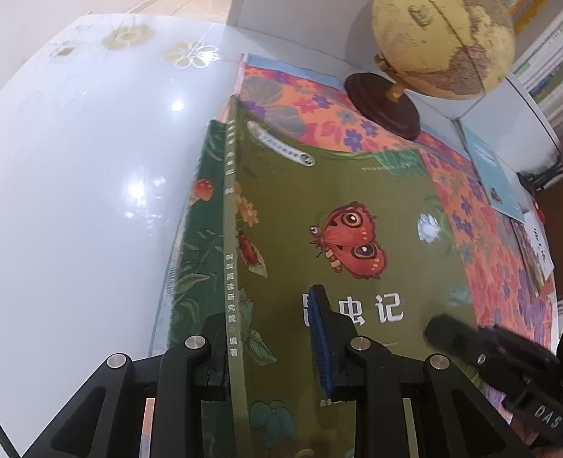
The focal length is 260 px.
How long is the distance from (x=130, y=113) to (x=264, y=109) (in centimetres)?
13.9

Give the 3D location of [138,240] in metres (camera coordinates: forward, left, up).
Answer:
(0.178, 0.108, -0.009)

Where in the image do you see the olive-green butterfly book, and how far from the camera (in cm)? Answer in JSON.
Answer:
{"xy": [350, 214], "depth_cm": 16.5}

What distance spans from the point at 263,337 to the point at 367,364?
0.158ft

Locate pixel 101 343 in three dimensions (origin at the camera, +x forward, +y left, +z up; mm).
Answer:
(140, 125, -80)

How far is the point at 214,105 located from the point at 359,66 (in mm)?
293

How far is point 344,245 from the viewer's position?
15.3 cm

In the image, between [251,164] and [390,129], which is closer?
[251,164]

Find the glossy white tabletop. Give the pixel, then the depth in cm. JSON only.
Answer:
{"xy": [66, 179], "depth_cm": 17.1}

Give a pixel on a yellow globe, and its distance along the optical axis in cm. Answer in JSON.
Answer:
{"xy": [442, 31], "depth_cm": 16.4}

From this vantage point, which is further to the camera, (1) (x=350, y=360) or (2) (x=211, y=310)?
(2) (x=211, y=310)

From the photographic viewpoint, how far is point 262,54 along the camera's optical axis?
0.316 metres

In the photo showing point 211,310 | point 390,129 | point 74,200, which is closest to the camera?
point 211,310

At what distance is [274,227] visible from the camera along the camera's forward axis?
0.450 ft

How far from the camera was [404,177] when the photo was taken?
0.180 m

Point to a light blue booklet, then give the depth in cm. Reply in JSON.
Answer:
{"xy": [491, 171], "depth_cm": 42.2}

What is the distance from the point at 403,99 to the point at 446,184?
0.499ft

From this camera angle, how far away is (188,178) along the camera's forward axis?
0.693ft

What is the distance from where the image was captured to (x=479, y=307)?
255 millimetres

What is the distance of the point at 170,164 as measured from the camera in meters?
0.211

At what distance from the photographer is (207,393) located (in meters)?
0.066
